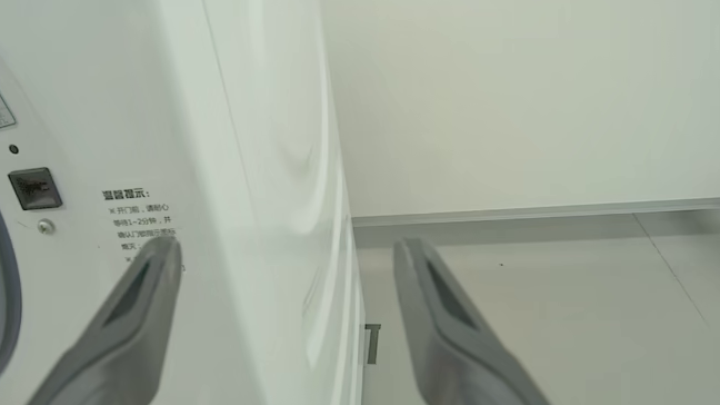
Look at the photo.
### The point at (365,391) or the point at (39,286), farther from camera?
The point at (365,391)

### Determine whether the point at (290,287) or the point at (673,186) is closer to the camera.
The point at (290,287)

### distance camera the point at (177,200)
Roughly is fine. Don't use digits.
Twenty-three centimetres

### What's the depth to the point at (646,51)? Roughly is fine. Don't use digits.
Eighty-two centimetres

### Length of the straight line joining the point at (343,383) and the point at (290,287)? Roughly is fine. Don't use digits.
Twenty-four centimetres

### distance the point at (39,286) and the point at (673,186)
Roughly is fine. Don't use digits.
Ninety centimetres

